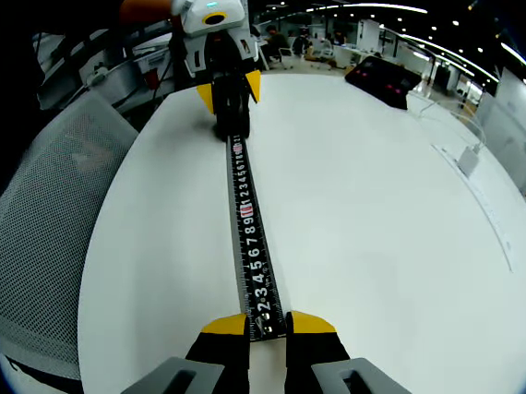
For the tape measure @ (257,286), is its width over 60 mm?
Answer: Nope
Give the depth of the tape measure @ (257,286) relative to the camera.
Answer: 12.6 cm
